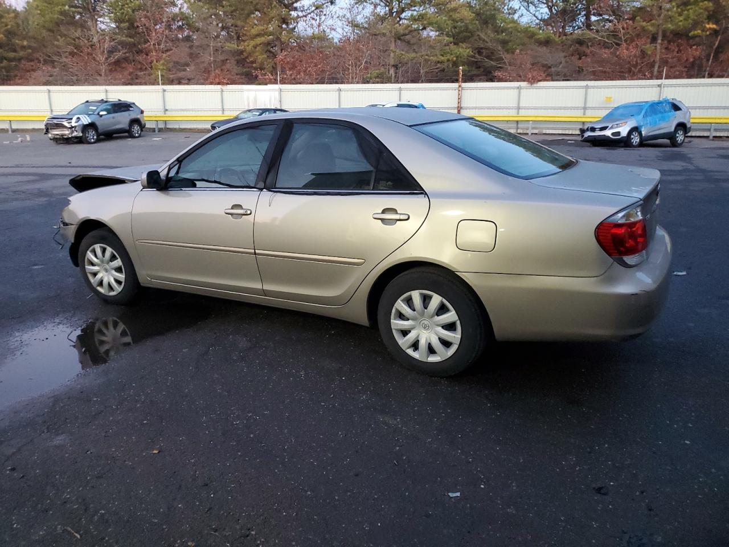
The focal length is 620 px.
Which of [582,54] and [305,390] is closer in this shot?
[305,390]

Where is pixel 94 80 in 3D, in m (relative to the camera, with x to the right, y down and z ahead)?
(-18.63, -13.32, 42.69)

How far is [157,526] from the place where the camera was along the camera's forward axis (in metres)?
2.58

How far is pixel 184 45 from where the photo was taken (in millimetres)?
47375

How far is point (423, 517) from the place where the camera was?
260cm

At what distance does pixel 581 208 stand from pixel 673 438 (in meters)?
1.26

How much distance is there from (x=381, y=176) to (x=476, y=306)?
1010 mm

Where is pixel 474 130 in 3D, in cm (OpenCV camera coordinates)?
(77, -101, 436)

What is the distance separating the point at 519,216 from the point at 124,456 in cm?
240

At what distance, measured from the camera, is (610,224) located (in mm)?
3248

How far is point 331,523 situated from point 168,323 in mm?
2779

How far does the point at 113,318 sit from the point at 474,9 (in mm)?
40641

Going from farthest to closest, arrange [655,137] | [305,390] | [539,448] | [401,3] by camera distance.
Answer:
[401,3] > [655,137] > [305,390] > [539,448]

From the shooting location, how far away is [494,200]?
345cm

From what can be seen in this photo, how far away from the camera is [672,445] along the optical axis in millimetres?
3064

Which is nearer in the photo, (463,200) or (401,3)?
(463,200)

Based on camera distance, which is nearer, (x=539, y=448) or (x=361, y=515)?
(x=361, y=515)

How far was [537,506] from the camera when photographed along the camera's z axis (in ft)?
8.70

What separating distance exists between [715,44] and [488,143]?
3939cm

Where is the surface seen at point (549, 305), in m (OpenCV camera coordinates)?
(1.01, 0.17, 3.38)

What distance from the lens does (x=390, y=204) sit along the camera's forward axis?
12.3 feet

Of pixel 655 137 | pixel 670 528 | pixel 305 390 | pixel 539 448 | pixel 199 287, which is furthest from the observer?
pixel 655 137

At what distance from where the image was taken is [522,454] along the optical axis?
9.96 ft
